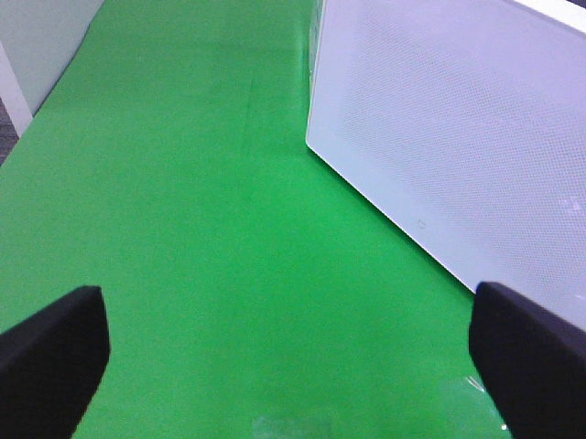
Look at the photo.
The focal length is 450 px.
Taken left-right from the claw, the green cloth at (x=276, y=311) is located 1.0 cm to the left.
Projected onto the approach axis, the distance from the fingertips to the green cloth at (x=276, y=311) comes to 24.2 cm.
